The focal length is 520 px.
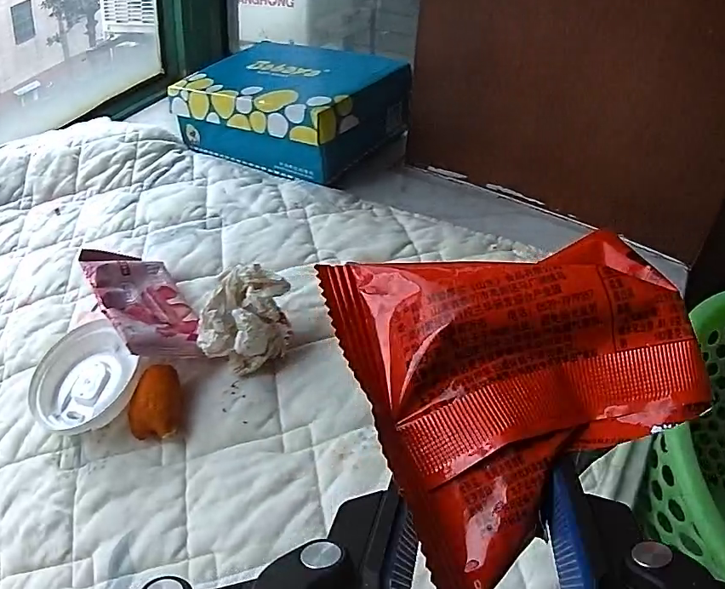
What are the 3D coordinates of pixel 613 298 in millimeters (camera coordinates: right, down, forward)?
(58, 0, 112)

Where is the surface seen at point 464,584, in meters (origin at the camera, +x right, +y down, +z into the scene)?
(0.019, 0.060, 0.095)

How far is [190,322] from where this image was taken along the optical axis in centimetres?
34.8

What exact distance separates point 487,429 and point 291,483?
19.9cm

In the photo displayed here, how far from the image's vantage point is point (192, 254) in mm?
421

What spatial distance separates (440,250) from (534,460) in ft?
1.048

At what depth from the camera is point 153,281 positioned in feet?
1.215

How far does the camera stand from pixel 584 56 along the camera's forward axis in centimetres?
35.4

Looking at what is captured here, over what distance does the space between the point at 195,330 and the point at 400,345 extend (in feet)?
0.843

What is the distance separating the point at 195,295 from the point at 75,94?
1.595ft

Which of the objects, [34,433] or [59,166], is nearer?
[34,433]

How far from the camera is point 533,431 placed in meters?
0.103

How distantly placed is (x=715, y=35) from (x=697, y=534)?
0.334 metres

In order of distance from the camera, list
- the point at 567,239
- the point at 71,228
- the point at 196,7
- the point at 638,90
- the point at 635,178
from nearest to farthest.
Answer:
the point at 638,90, the point at 635,178, the point at 567,239, the point at 71,228, the point at 196,7

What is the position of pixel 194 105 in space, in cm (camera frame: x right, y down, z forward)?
(-18.5, -19.7, 51.2)

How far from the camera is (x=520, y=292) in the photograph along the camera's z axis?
0.380 ft

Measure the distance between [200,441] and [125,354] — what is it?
95 millimetres

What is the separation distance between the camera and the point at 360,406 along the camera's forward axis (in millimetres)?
309

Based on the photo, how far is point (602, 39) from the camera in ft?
1.108

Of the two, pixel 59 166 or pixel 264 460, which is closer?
pixel 264 460

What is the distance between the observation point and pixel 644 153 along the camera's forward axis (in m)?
0.371

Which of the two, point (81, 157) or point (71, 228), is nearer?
point (71, 228)

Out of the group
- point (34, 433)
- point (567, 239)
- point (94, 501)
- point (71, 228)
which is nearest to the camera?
point (94, 501)
